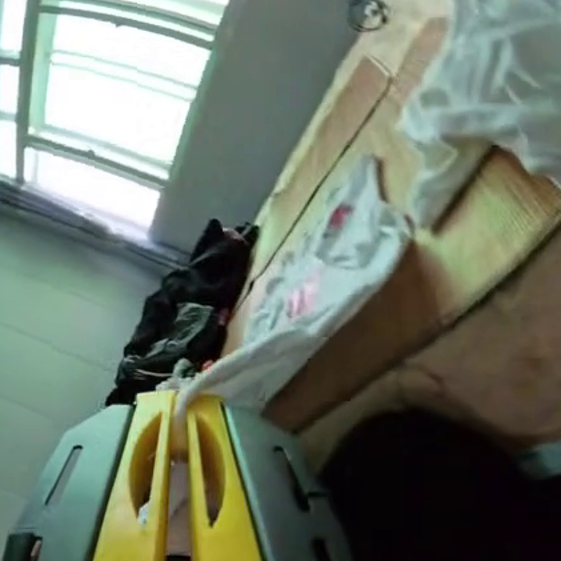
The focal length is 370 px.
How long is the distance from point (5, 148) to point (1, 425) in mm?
2539

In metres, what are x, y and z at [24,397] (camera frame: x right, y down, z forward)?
(-1.735, 0.702, 2.036)

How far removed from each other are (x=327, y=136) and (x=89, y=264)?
258.9 centimetres

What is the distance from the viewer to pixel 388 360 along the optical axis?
357 mm

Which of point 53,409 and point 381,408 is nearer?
point 381,408

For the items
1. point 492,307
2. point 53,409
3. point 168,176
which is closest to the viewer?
point 492,307

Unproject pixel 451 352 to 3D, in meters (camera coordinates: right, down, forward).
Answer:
(0.148, 0.051, 0.308)

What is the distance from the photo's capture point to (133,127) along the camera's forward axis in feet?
9.36

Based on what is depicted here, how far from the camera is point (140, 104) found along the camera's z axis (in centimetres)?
273.0

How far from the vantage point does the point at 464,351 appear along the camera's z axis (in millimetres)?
299

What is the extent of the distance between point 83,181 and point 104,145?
0.38m

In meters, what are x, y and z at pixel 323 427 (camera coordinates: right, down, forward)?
(0.054, 0.163, 0.409)

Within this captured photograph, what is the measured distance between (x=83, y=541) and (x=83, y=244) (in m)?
3.64

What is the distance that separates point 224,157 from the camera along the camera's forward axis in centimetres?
266.0

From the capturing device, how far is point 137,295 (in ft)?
10.23

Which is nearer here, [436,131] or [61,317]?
[436,131]

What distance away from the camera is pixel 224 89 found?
237.2 centimetres

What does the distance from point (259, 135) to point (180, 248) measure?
3.976 ft

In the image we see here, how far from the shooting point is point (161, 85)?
264.8 cm

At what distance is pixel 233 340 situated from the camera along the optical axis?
121.2 centimetres

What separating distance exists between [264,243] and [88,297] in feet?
6.72

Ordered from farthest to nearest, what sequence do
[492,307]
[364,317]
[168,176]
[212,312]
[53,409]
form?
[168,176]
[53,409]
[212,312]
[364,317]
[492,307]
